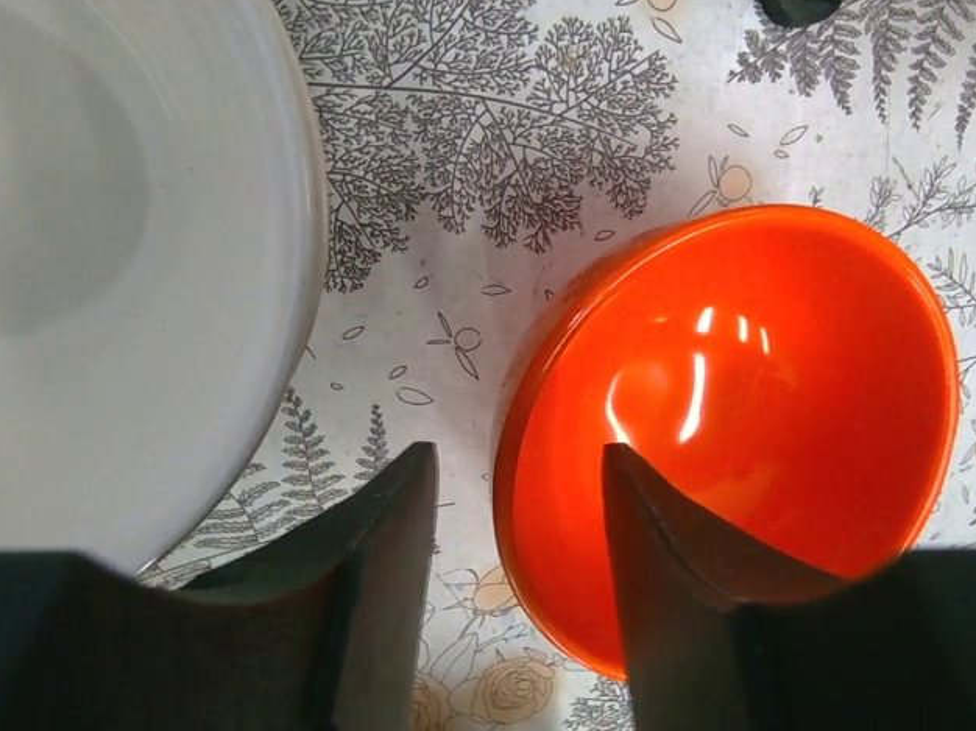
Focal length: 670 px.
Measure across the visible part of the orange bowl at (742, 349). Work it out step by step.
Physical span ≈ 10.4 cm
Opposite edges: (495, 514), (946, 324)
Span in the image = √((946 - 495)² + (514 - 324)²) = 489 px
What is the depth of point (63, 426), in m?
0.11
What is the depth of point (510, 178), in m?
0.17
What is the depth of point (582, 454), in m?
0.17
